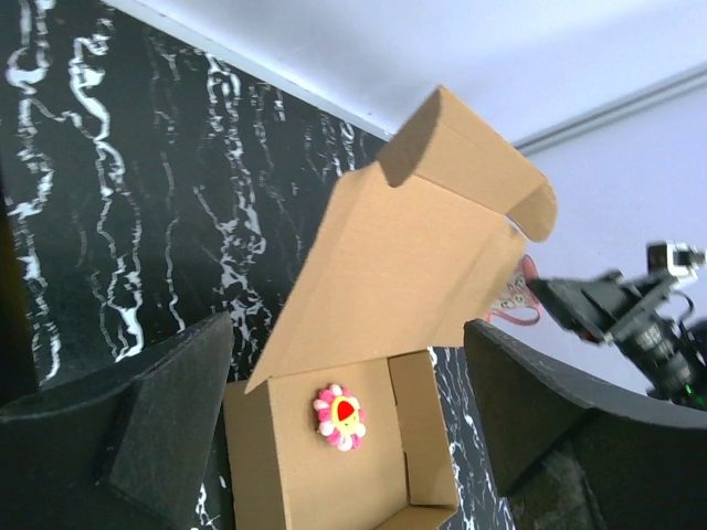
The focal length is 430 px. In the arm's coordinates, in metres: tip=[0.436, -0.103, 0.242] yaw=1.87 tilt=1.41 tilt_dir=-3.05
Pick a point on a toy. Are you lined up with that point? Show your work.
Toy: at (339, 413)
Where the gripper would land if it went straight down: (83, 391)
Offset right in the image ≈ 0.233 m
Offset up in the image ≈ 0.009 m (as if seen from straight overhead; perspective puts the point's pixel below the landing spot)
Image right, in the arm's axes = (cos(yaw), sin(yaw)) = (cos(1.87), sin(1.87)) = (-0.295, 0.956)
Image up, in the arm's axes = (-sin(yaw), cos(yaw)) = (-0.956, -0.295)
Move = offset right × image right + offset up × image up = 0.233 × (-0.295, 0.956) + 0.009 × (-0.956, -0.295) = (-0.077, 0.220) m
Target = tip + move = (0.436, -0.103) + (-0.077, 0.220) = (0.359, 0.117) m
Distance to move = √((-0.077)² + 0.220²) = 0.233 m
Lined up (within 0.02 m)? 0.233 ≥ 0.02, so no
